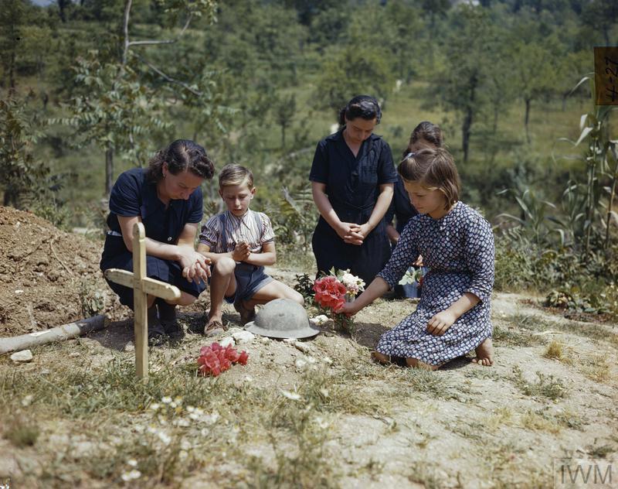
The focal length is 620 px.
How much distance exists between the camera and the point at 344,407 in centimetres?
327

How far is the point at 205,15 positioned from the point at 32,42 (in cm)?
441

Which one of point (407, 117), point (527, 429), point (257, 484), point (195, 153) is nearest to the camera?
point (257, 484)

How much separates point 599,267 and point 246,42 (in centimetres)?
3428

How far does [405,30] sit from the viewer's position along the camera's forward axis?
5831cm

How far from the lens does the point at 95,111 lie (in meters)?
9.27

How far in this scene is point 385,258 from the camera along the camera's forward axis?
214 inches

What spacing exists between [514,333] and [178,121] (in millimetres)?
19477

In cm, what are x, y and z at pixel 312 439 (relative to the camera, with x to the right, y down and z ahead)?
(2, 89, 284)

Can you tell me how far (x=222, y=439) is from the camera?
287cm

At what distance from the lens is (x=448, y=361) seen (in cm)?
408

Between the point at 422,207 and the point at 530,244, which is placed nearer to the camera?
the point at 422,207

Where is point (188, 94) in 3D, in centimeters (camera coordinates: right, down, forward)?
(-223, -277, 1139)

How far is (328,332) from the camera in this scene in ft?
14.6

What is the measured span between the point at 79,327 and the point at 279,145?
2793 centimetres

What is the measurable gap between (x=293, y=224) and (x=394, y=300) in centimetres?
238

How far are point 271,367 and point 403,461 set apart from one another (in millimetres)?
1153

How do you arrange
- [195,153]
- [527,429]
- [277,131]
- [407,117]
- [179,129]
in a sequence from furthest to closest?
[407,117]
[277,131]
[179,129]
[195,153]
[527,429]

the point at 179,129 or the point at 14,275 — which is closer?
the point at 14,275

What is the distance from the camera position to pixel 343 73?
31.3 metres

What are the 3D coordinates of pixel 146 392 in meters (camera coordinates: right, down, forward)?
(-0.84, 0.76, 3.18)

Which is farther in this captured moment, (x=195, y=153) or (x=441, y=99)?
(x=441, y=99)

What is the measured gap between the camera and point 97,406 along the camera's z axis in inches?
120
